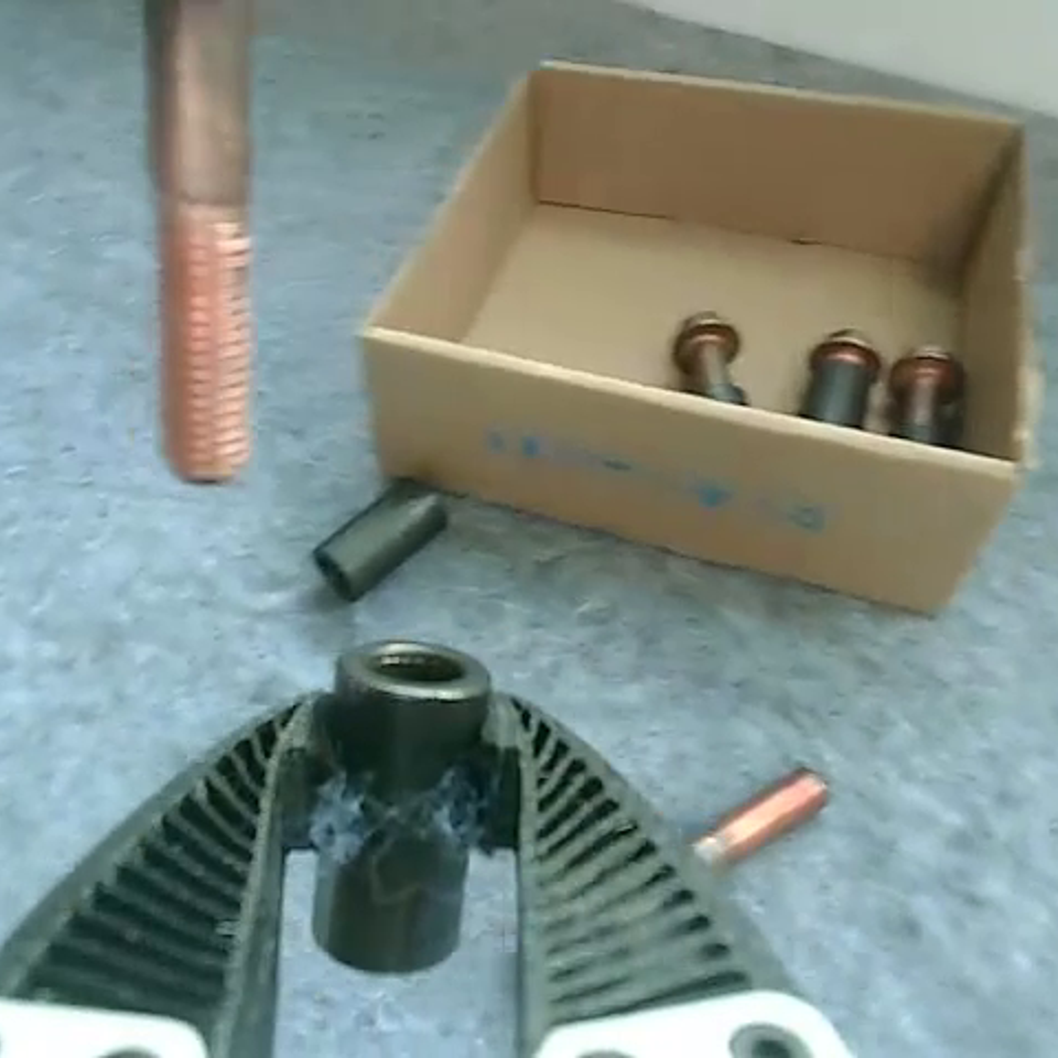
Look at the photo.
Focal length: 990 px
Prompt: The cardboard box width?
Response: 16 cm

Prompt: Between the bare copper bolt at (926, 380) and the cardboard box, what's closest to the camera?
Response: The bare copper bolt

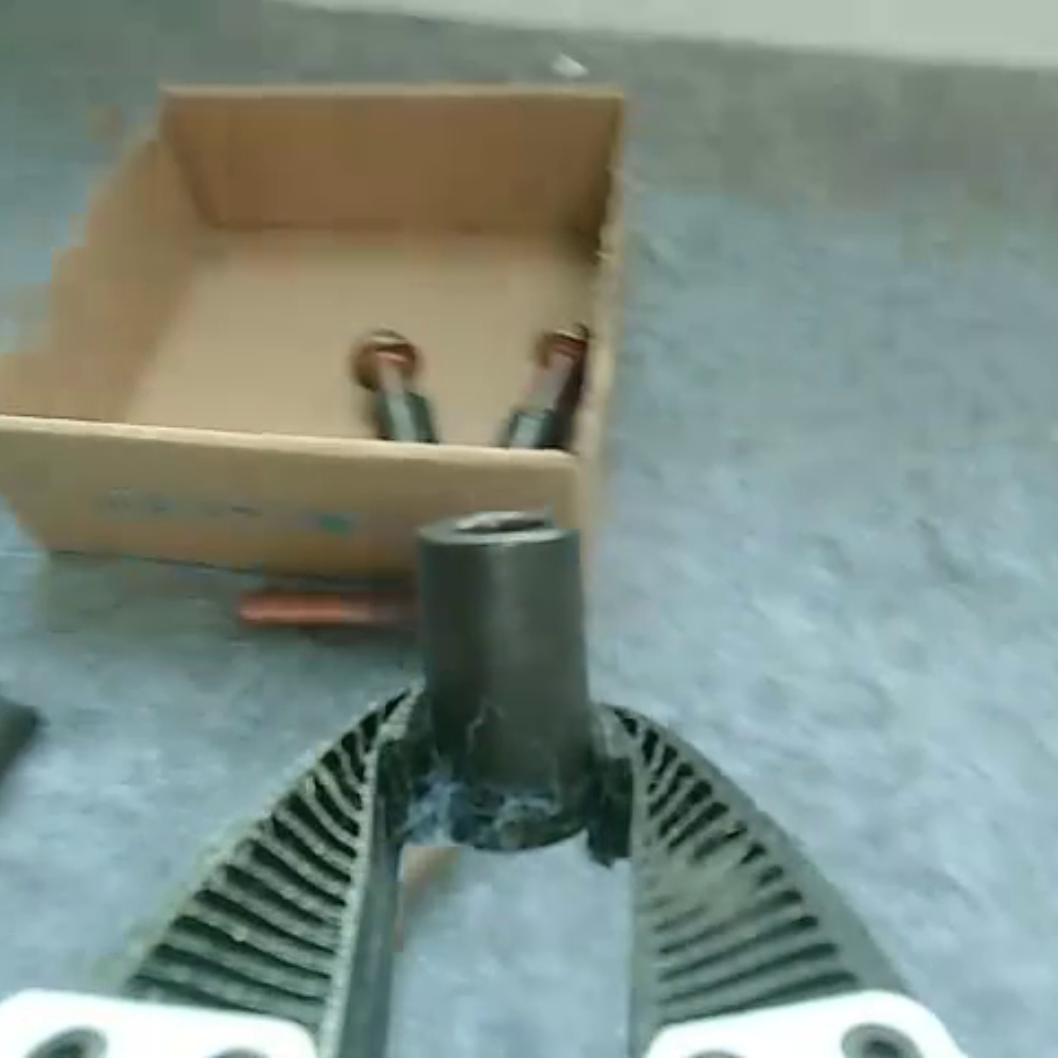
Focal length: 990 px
Prompt: Between the bolt at (384, 362) and the cardboard box, what's closest to the camera?
Response: The bolt

